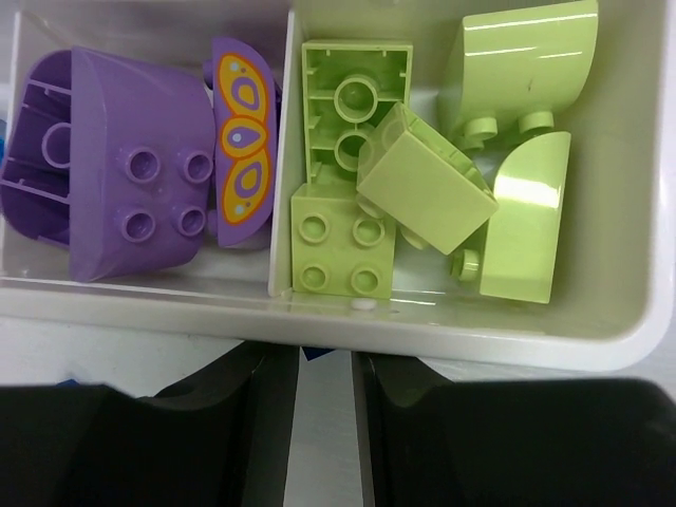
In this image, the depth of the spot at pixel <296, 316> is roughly 94 millimetres.
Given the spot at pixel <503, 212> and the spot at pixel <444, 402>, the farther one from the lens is the spot at pixel <503, 212>.
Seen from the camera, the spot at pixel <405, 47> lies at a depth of 116 millimetres.
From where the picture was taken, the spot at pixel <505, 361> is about 90 millimetres away.
